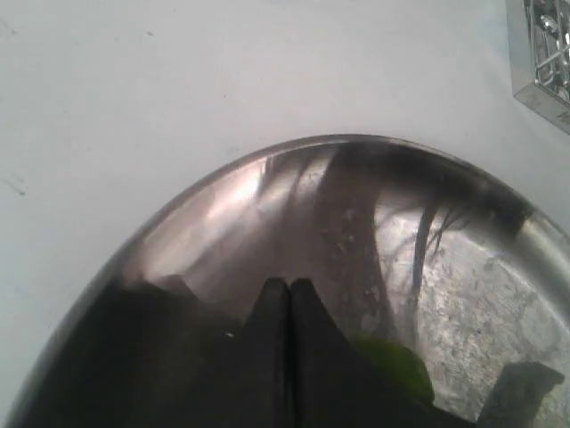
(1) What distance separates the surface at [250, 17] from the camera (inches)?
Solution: 7.8
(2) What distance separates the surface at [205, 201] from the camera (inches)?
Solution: 5.5
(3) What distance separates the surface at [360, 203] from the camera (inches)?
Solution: 6.7
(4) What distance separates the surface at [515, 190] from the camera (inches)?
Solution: 9.0
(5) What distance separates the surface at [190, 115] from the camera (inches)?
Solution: 6.2
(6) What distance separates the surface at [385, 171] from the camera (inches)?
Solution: 7.1
